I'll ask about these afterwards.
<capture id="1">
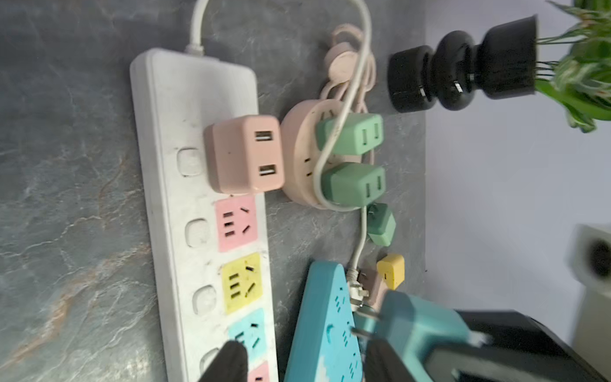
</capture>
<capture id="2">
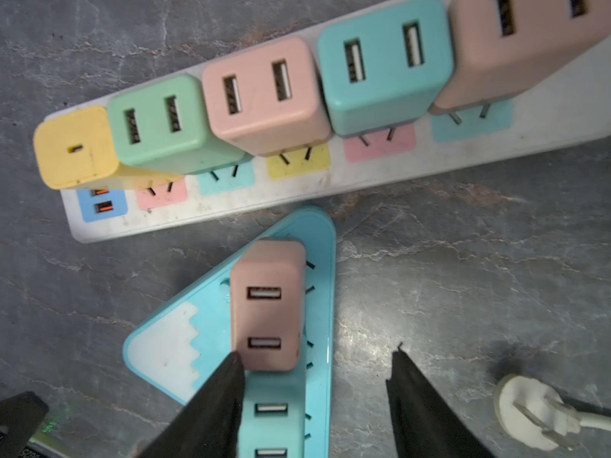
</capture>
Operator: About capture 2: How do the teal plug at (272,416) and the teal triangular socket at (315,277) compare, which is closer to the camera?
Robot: Depth-wise, of the teal plug at (272,416) and the teal triangular socket at (315,277), the nearer is the teal plug.
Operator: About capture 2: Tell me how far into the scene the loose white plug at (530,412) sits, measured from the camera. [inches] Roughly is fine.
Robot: The z-distance from the camera to the loose white plug at (530,412) is 5 inches.
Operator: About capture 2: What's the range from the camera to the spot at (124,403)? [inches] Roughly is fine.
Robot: From the lens, the spot at (124,403) is about 9 inches away.
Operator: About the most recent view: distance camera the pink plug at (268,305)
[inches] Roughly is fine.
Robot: The pink plug at (268,305) lies at roughly 4 inches from the camera.
